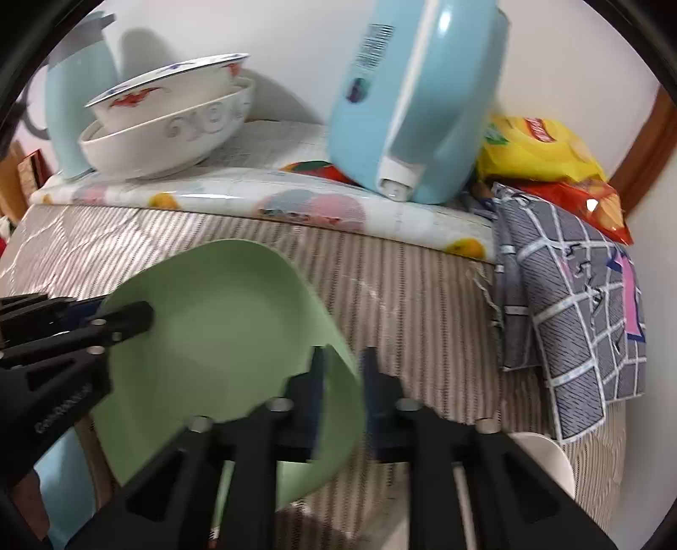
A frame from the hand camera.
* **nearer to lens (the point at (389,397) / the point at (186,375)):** The point at (389,397).
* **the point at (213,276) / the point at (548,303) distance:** 208 millimeters.
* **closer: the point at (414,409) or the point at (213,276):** The point at (414,409).
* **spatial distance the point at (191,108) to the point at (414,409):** 224 millimeters.
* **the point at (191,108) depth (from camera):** 132 millimeters.
